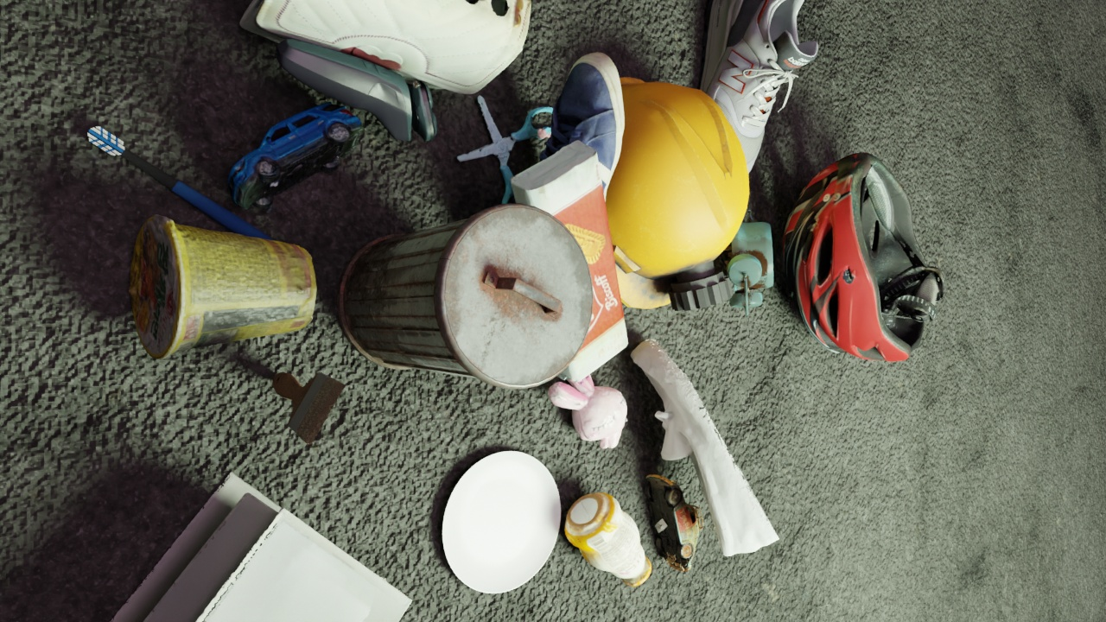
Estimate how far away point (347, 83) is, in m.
0.608
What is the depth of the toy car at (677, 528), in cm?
88.1
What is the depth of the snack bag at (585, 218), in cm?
71.0
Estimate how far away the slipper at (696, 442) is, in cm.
84.7
